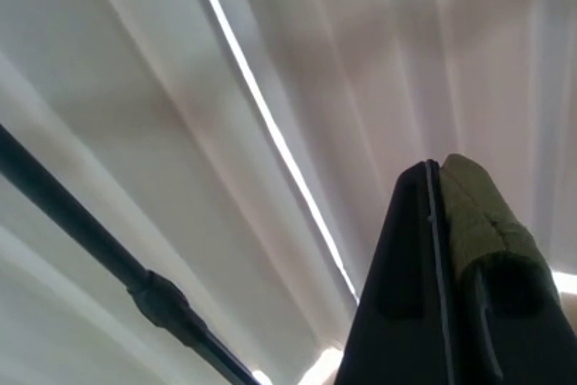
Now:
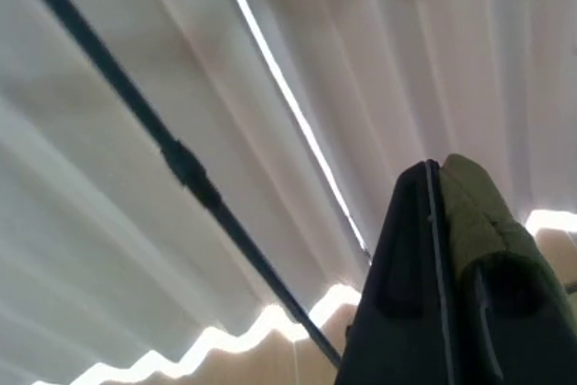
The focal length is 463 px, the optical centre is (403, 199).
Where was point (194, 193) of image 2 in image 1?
[172, 327]
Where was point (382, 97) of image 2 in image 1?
[398, 163]
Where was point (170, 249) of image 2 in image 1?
[144, 320]
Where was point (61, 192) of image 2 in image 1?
[12, 263]
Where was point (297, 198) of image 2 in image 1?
[293, 267]
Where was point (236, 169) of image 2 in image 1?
[224, 238]
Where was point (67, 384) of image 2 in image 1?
out of view
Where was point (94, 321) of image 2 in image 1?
out of view
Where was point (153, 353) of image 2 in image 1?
out of view
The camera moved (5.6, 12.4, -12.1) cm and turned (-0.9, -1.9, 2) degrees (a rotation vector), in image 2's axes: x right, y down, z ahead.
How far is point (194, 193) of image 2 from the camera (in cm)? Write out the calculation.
In image 1: (172, 327)
Lens distortion: small
With the camera's turn undone = (172, 327) rotated by (0.9, 1.9, -2) degrees = (196, 325)
Shift in y = 325 - 193 = 132 px
Pixels from centre = 325 - 199 = 126 px
Depth = (focal length * move down - pixels from centre * move ahead) / shift = (463 * 12.4 - 126 * (-12.1)) / 132 = (5741.2 - (-1524.6)) / 132 = 7265.8 / 132 = 55.0 cm
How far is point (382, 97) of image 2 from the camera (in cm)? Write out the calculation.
In image 1: (398, 163)
Lens distortion: small
With the camera's turn undone = (398, 163) rotated by (0.9, 1.9, -2) degrees = (412, 156)
Shift in y = 156 - 97 = 59 px
Pixels from centre = 156 - 199 = -43 px
Depth = (focal length * move down - pixels from centre * move ahead) / shift = (463 * 12.4 - (-43) * (-12.1)) / 59 = (5741.2 - 520.3) / 59 = 5220.9 / 59 = 88.5 cm
